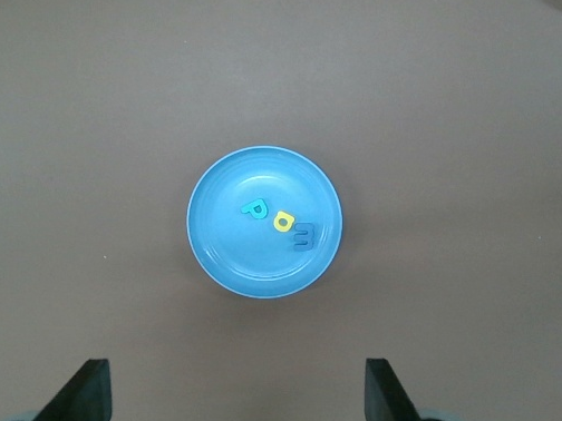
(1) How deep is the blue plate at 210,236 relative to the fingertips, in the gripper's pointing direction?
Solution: 40 cm.
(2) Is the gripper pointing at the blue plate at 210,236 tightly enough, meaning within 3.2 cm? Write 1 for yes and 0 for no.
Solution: 0
